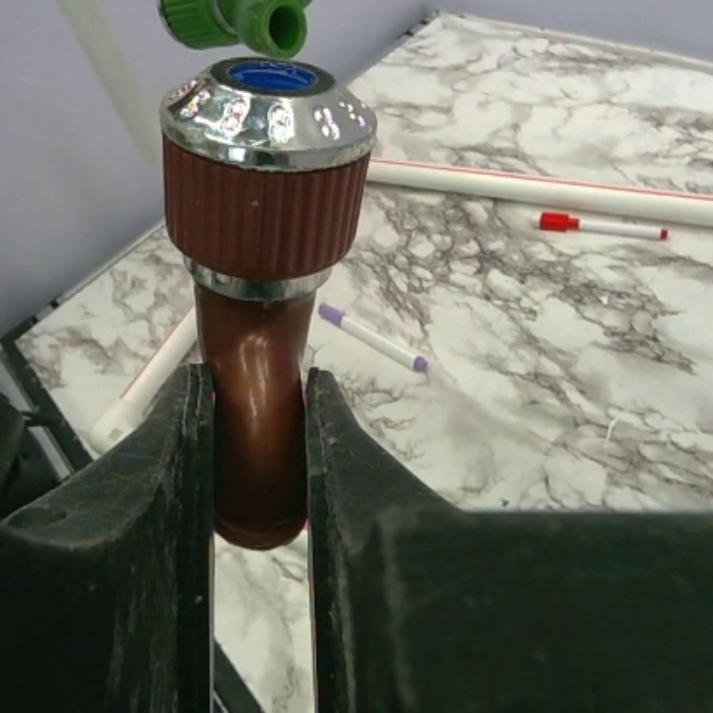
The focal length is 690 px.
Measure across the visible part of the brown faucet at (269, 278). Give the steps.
Physical size: about 8.7 cm
Edges: (269, 62), (269, 547)
Size in pixels = 547 - 62 = 485 px
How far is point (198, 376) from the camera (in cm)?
13.3
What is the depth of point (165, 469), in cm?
9.0
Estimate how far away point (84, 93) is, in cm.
74.9
